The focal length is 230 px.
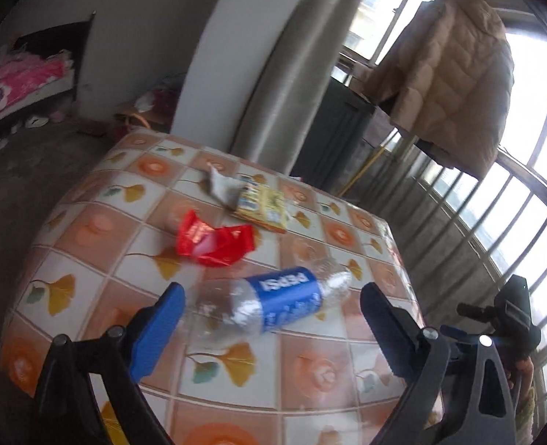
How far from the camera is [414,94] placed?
27.43 inches

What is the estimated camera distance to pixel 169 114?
97.3 cm

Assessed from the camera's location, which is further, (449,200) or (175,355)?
(449,200)

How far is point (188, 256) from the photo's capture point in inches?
10.43

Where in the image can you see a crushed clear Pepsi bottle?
[270, 301]

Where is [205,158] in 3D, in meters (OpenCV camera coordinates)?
(-0.155, -0.147, 0.486)

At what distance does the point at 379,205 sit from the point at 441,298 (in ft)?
3.06

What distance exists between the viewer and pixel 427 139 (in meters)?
0.78

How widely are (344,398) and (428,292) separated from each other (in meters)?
1.26

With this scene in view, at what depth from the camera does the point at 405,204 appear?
56.63 inches

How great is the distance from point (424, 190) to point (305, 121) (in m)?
1.00

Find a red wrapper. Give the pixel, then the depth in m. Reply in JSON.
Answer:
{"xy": [215, 241], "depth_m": 0.265}

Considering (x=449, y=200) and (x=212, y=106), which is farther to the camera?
(x=449, y=200)

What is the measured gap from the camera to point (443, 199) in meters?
1.07

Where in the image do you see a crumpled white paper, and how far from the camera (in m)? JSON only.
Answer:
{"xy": [220, 184], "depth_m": 0.423}

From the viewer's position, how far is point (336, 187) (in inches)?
45.66

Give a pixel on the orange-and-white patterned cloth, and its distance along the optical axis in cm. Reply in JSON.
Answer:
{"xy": [87, 235], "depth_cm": 20.9}

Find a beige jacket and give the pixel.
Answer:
(453,77)

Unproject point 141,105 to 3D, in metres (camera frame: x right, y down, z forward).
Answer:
(-0.707, -0.632, 0.939)

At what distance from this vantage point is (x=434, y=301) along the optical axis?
1009 mm

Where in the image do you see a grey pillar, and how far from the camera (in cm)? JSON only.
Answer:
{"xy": [292, 88], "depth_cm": 80.8}

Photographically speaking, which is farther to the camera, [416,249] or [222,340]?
[416,249]

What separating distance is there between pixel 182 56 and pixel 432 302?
2222 mm
